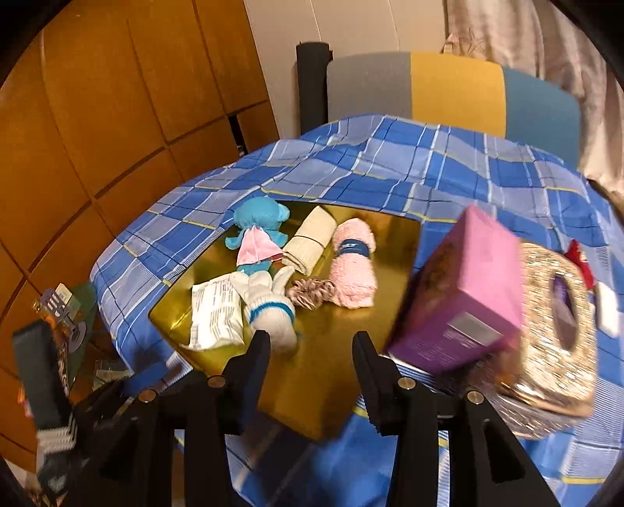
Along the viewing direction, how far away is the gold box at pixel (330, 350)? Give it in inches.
Roughly 9.6in.
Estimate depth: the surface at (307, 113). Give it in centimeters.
It's roughly 101.2cm from the lens.
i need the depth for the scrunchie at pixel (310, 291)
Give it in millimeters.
The depth is 245mm.
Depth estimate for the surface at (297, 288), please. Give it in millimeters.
About 259mm from the camera.
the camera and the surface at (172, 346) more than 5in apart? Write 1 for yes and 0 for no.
1
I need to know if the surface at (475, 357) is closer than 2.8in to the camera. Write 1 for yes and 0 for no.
0
